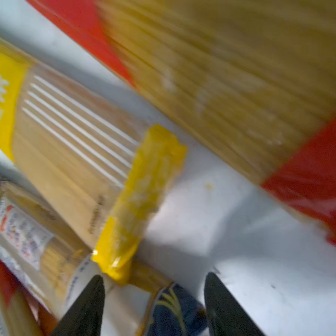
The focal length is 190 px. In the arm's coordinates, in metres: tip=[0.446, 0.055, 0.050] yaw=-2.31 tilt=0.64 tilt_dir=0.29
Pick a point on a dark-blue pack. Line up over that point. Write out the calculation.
Dark-blue pack: pixel (175, 315)
Going straight down, the gripper lands at: (176, 252)
Gap right in the picture ~ 0.013 m
Gap up in the picture ~ -0.014 m
Picture right, in the arm's axes = (cos(yaw), sin(yaw)) = (cos(-2.31), sin(-2.31)) = (-0.674, -0.739)
Picture up, in the arm's axes = (-sin(yaw), cos(yaw)) = (0.739, -0.674)
Move = gap right * picture right + gap up * picture up = 0.013 * (-0.674, -0.739) + (-0.014) * (0.739, -0.674) = (-0.019, 0.000) m
Target = tip + move = (0.446, 0.055) + (-0.019, 0.000) = (0.427, 0.055) m
Distance to move = sqrt((-0.019)**2 + 0.000**2) = 0.019 m
Lined up already (within 0.02 m)? 0.019 < 0.02, so yes
